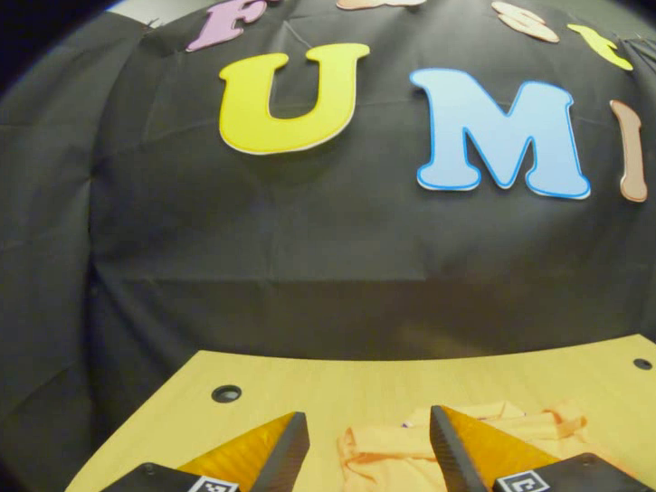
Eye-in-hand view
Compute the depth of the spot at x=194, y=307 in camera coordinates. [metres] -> 0.631 metres.
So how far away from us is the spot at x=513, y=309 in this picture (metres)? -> About 0.494 metres.
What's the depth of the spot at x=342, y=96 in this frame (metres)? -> Looks like 0.540 metres.
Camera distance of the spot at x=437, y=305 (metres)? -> About 0.524 metres.
